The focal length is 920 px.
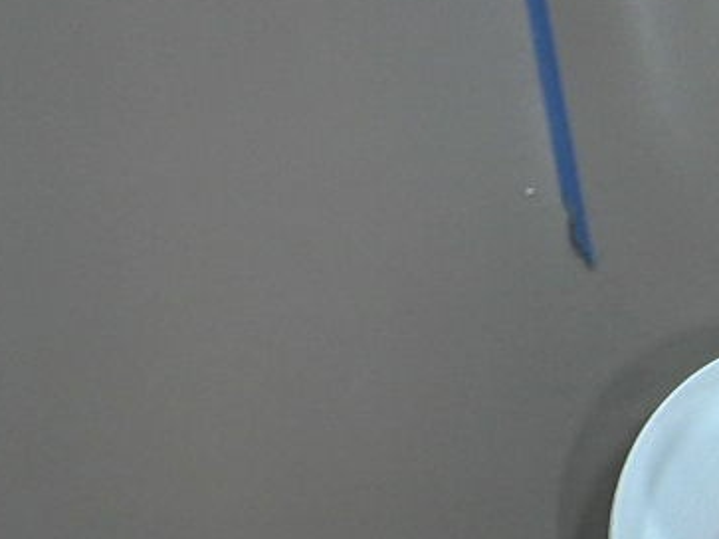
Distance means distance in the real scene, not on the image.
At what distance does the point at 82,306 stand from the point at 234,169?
96 millimetres

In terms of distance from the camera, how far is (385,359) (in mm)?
421

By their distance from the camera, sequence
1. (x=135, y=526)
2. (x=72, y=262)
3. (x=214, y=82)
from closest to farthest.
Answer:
(x=135, y=526), (x=72, y=262), (x=214, y=82)

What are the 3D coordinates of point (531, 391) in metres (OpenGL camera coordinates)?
(0.078, -0.056, -0.423)

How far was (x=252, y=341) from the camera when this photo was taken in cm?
41.8

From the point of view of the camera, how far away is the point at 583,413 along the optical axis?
0.423m

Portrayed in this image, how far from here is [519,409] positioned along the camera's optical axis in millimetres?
421

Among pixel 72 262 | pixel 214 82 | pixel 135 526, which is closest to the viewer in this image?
pixel 135 526

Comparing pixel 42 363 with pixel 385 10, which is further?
pixel 385 10

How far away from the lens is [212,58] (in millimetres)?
451

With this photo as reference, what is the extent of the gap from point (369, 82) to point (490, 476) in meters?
0.195

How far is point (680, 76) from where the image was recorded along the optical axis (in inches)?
18.47

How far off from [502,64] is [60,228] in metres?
0.226

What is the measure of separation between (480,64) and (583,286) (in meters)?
0.119

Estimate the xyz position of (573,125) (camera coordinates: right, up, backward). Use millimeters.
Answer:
(102, 68, -458)

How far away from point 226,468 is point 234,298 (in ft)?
0.256

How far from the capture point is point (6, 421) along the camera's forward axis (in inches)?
15.72

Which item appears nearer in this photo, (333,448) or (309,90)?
(333,448)

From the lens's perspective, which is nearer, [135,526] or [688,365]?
[135,526]

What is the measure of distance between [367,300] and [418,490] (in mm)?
89

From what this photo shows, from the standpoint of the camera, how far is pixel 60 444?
399mm

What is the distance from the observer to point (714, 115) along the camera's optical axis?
1.526 ft

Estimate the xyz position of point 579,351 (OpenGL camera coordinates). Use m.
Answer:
(0.101, -0.038, -0.430)
